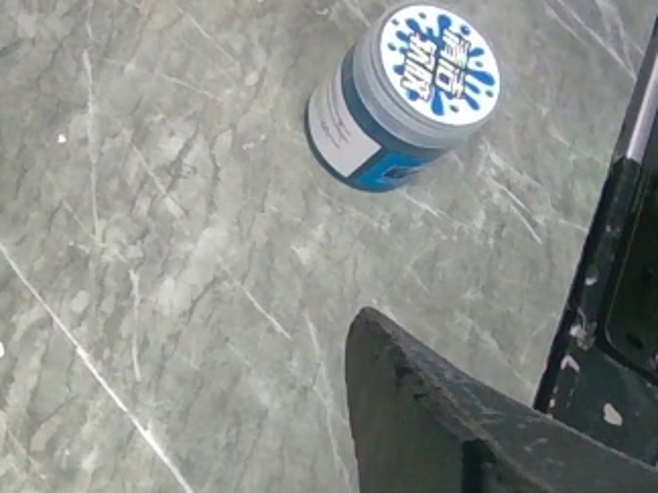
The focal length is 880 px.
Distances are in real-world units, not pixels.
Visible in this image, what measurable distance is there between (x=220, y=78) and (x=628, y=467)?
1.149 ft

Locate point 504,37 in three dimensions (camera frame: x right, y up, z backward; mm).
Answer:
(96, 117, -507)

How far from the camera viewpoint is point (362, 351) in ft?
0.448

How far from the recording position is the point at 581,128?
1.668 feet

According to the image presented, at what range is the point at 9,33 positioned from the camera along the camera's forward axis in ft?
1.223

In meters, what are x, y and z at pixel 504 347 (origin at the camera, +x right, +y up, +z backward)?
(0.081, -0.048, -0.436)

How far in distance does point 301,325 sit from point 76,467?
0.381ft

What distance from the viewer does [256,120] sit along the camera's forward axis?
0.416 meters

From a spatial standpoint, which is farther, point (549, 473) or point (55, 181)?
point (55, 181)

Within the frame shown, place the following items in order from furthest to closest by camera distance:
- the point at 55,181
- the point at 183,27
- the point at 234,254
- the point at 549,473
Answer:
1. the point at 183,27
2. the point at 234,254
3. the point at 55,181
4. the point at 549,473

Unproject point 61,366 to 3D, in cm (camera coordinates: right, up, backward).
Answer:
(-10.6, -4.8, -33.8)

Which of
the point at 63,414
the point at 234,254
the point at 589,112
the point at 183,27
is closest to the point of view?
the point at 63,414

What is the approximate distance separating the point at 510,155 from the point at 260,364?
18.7cm

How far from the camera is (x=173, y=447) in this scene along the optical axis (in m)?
0.348

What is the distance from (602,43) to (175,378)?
335 mm

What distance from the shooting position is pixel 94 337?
1.140 ft

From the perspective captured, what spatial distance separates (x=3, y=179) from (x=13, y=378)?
84 mm

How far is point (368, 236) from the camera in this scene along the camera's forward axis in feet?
1.385

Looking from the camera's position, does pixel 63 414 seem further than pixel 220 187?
No

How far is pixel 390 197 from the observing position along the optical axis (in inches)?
17.15

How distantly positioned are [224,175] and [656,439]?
9.67 inches

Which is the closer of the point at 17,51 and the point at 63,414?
the point at 63,414

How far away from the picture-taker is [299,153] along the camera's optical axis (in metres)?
0.420
